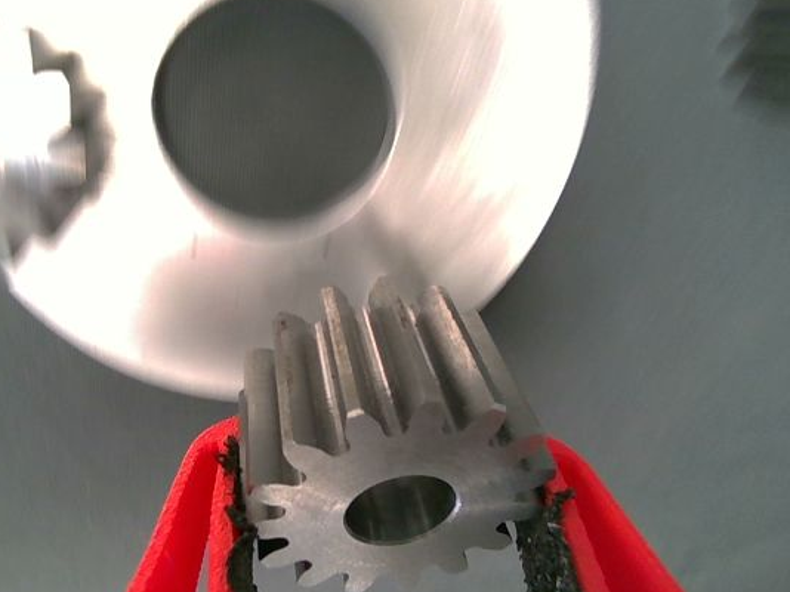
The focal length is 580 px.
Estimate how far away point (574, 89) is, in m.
0.121
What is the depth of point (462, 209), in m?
0.129
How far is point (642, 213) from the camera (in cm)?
14.8
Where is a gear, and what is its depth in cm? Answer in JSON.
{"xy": [394, 449], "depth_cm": 7.0}
